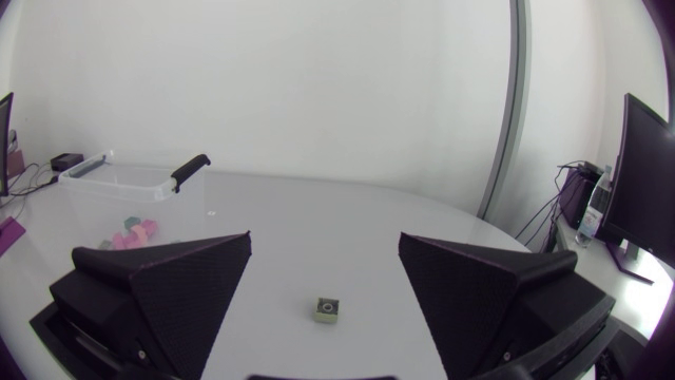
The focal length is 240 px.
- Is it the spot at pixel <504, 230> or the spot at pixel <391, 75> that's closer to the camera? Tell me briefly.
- the spot at pixel <391, 75>
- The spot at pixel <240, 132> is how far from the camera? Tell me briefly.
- Approximately 735 mm.
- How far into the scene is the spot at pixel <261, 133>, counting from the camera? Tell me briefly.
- Its depth is about 740 mm.
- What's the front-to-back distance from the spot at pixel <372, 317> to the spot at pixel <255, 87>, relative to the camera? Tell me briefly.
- The spot at pixel <255, 87> is 380 mm farther back.
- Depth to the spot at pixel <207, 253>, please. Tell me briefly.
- 73 mm.
